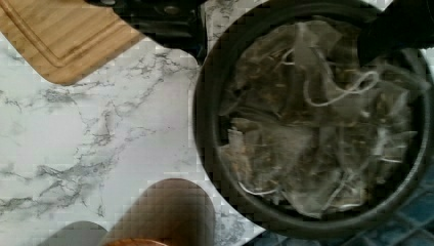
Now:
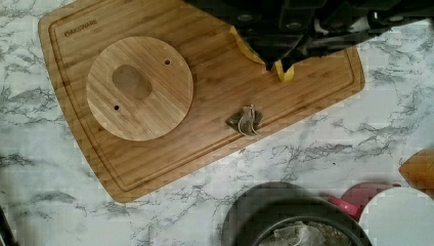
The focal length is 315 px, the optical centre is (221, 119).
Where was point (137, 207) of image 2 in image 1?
[85, 92]
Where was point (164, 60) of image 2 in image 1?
out of view
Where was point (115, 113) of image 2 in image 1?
out of view
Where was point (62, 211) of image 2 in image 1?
out of view
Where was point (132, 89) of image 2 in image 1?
out of view
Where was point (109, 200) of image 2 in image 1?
[46, 87]
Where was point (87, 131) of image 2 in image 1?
out of view
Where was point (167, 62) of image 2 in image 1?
out of view
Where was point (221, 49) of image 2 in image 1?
out of view
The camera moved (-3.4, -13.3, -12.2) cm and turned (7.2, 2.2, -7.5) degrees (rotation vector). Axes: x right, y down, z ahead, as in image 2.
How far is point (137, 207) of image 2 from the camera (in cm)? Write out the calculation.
Same point in image 1: (85, 92)
Lens distortion: small
Without the rotation = (85, 92) rotated by (-7.2, -2.2, 7.5) degrees = (74, 113)
Disparity in y = 113 - 207 = -94 px
Pixels from centre = 113 - 119 = -6 px
Depth = (focal length · move down - pixels from centre · move ahead) / disparity = (315 · (-13.3) - (-6) · (-12.2)) / (-94) = (-4189.5 - 73.2) / (-94) = -4262.7 / (-94) = 45.3 cm
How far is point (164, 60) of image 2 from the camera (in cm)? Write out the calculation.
Same point in image 1: out of view, so can't triangulate
Estimated depth ≈ 42.8 cm
